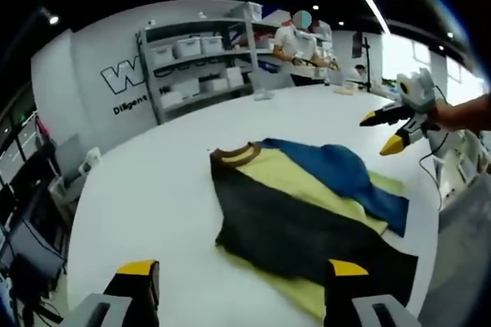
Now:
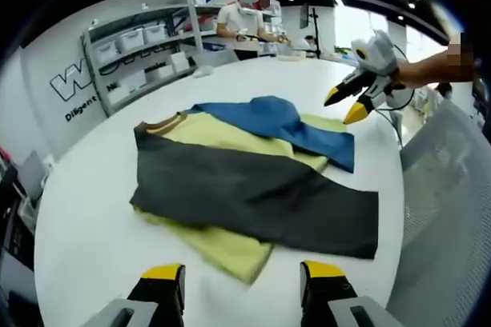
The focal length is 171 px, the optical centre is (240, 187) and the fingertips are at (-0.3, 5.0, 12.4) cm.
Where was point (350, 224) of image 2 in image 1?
[394, 283]
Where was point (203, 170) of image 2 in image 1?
[291, 224]
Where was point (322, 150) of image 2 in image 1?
[385, 216]
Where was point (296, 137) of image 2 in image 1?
[367, 199]
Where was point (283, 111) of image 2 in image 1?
[355, 168]
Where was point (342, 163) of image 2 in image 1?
[397, 228]
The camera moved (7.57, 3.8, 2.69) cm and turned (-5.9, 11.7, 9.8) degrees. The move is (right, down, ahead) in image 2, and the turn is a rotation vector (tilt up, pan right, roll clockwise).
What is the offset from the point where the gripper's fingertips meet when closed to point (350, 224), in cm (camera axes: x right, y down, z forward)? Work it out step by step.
Same point in image 1: (394, 283)
Lens distortion: too large to triangulate
Depth ≈ 14.7 cm
Right of the camera ≈ 11.4 cm
Down from the camera ≈ 3.8 cm
Offset = (right, down, depth) - fingertips = (11.4, 3.8, 14.7) - (-0.3, 5.0, 12.4) = (11.7, -1.2, 2.3) cm
Between the fingers? no
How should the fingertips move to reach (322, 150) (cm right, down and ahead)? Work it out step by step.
Same point in image 1: (385, 216)
Lens distortion: too large to triangulate
Depth ≈ 21.4 cm
Right of the camera ≈ 11.5 cm
Down from the camera ≈ -5.2 cm
Offset = (right, down, depth) - fingertips = (11.5, -5.2, 21.4) - (-0.3, 5.0, 12.4) = (11.8, -10.2, 9.0) cm
Between the fingers? no
